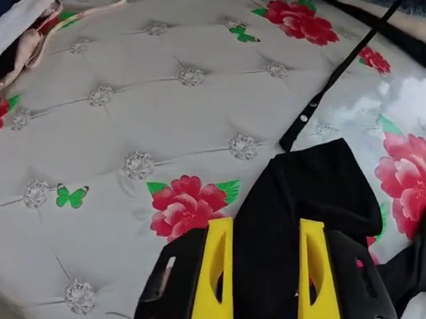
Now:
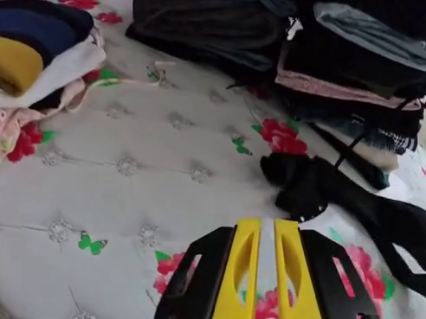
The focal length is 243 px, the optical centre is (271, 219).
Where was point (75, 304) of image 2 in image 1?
[65, 273]
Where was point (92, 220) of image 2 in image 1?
[67, 168]
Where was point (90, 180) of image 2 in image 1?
[61, 126]
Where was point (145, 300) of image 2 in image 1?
[143, 247]
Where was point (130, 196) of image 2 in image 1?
[107, 126]
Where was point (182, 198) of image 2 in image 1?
[172, 109]
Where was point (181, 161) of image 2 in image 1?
[165, 67]
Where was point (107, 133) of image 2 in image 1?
[74, 70]
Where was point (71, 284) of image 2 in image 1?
[57, 251]
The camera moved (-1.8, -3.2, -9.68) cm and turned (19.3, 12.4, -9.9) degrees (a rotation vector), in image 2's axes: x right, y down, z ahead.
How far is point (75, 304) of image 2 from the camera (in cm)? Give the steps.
Same point in image 1: (65, 273)
Lens distortion: too large to triangulate
Depth by eye ≈ 20.7 cm
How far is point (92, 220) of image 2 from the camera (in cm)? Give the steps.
Same point in image 1: (67, 168)
Lens distortion: too large to triangulate
Depth by eye ≈ 26.0 cm
